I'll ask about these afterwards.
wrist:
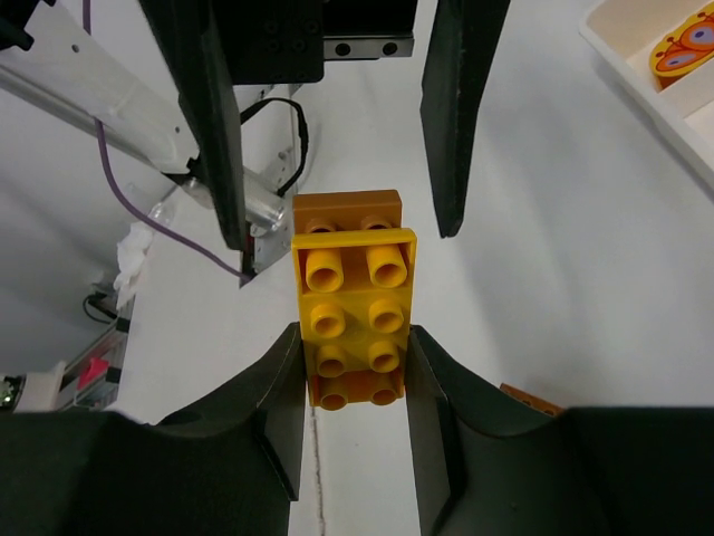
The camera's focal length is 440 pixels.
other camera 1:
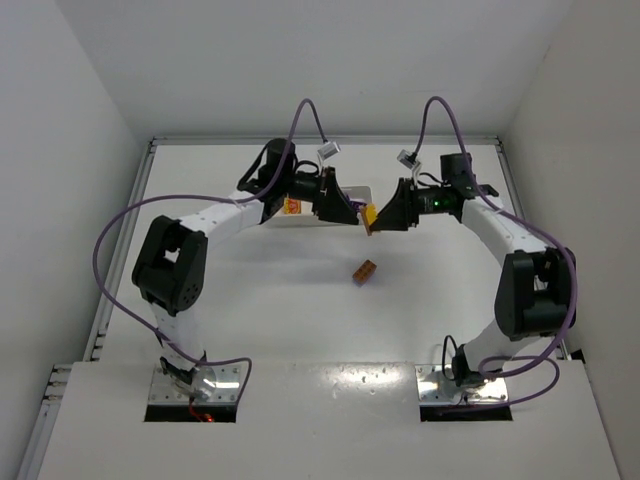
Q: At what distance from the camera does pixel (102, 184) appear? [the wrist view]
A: About 1043 mm.
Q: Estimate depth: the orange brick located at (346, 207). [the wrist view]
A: About 122 mm.
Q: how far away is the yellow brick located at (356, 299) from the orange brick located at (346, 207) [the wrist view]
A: They're about 26 mm apart.
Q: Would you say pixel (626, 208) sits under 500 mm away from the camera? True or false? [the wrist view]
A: True
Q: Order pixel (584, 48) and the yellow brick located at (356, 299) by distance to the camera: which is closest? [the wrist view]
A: The yellow brick located at (356, 299) is closer to the camera.
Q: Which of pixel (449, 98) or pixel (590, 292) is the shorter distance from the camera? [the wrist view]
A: That would be pixel (449, 98).
